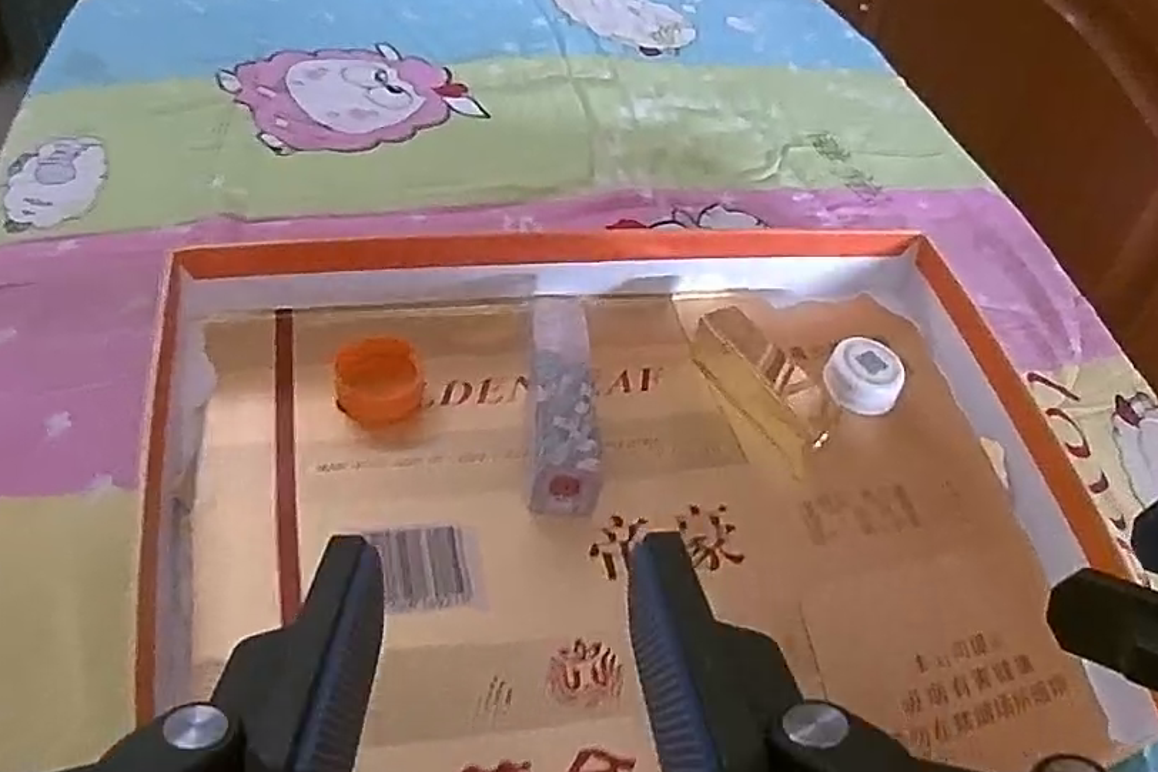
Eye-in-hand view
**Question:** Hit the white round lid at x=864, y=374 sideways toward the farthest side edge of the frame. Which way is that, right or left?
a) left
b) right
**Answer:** a) left

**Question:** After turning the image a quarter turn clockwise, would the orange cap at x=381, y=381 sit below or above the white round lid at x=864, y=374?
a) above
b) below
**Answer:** a) above

